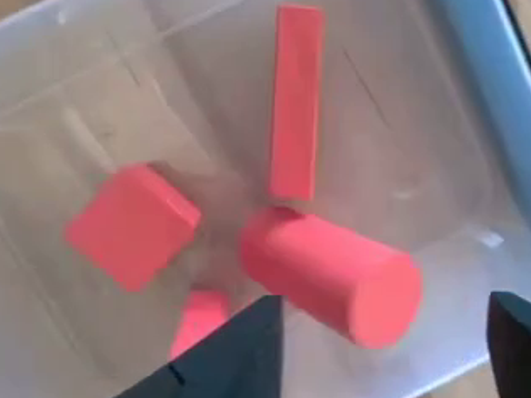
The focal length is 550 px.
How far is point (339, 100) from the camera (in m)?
0.212
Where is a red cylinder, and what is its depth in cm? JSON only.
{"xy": [329, 275], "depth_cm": 15.7}
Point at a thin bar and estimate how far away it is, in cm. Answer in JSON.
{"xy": [294, 100], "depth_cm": 18.0}
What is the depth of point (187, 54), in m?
0.203
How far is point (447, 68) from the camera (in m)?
0.216
